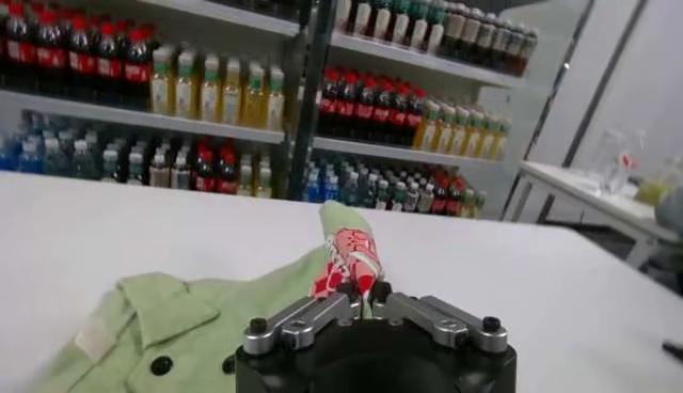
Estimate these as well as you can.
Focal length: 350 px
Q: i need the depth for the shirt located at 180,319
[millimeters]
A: Somewhere near 321 mm.
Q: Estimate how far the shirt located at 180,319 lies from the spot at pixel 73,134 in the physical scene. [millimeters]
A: My estimate is 1214 mm.
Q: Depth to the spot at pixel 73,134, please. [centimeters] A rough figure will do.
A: I'd estimate 119 cm.
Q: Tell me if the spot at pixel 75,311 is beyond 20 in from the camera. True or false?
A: False
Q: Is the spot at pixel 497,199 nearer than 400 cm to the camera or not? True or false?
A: True
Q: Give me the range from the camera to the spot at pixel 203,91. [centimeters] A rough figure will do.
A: Roughly 115 cm from the viewpoint.
